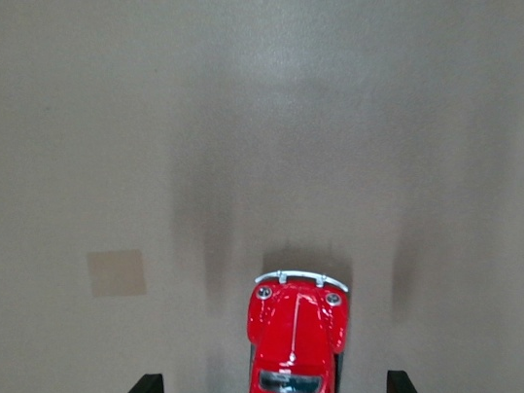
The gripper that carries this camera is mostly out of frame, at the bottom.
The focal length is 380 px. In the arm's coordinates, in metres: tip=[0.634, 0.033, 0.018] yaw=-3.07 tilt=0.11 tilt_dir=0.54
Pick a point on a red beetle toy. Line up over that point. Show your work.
Red beetle toy: at (294, 365)
Going straight down, the gripper lands at: (277, 380)
Error right in the picture ≈ 0.008 m
Error up in the picture ≈ 0.011 m
Picture right, in the arm's axes = (cos(yaw), sin(yaw)) = (cos(-3.07), sin(-3.07)) = (-0.997, -0.072)
Picture up, in the arm's axes = (-sin(yaw), cos(yaw)) = (0.072, -0.997)
Move = error right × picture right + error up × picture up = 0.008 × (-0.997, -0.072) + 0.011 × (0.072, -0.997) = (-0.007, -0.012) m
Target = tip + move = (0.634, 0.033) + (-0.007, -0.012) = (0.627, 0.021) m
Length of the move = √((-0.007)² + (-0.012)²) = 0.014 m
Already lined up (within 0.02 m)? 0.014 < 0.02, so yes
